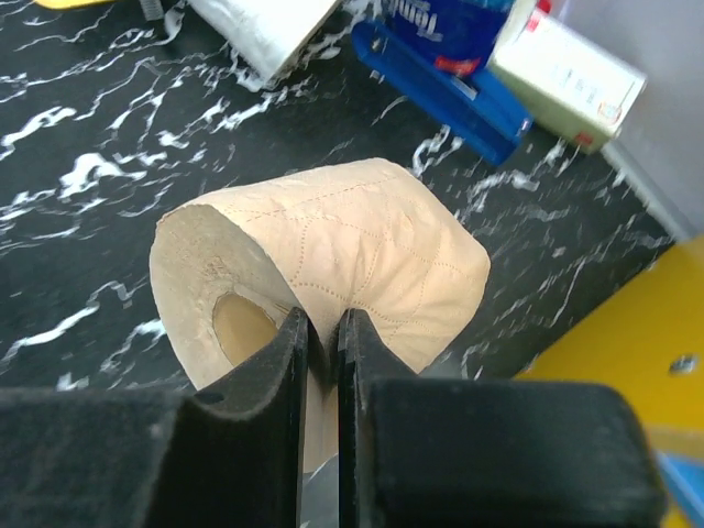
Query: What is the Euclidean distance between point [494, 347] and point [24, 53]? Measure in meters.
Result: 0.41 m
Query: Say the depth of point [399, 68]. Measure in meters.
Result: 0.33 m
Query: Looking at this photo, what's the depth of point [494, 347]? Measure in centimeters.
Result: 30 cm
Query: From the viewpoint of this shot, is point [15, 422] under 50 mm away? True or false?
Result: True
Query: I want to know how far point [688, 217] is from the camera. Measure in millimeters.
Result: 334 mm
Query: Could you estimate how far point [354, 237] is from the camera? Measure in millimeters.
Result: 147 mm
